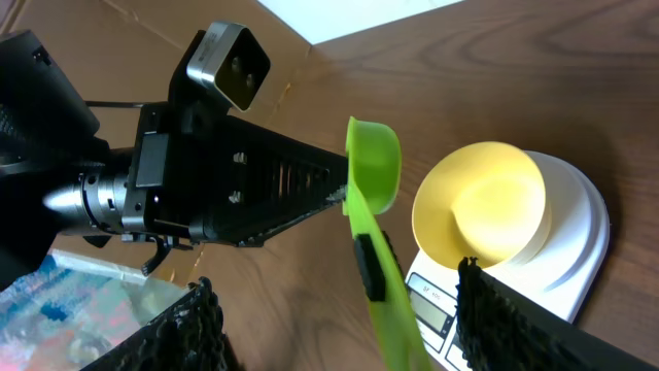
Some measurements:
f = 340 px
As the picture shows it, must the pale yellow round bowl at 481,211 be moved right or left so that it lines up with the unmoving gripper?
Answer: left
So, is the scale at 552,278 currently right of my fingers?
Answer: yes
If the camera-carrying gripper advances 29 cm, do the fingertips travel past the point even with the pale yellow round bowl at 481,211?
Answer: yes
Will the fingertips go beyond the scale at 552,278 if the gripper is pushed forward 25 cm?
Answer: yes
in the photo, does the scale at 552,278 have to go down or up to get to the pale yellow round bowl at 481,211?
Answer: up
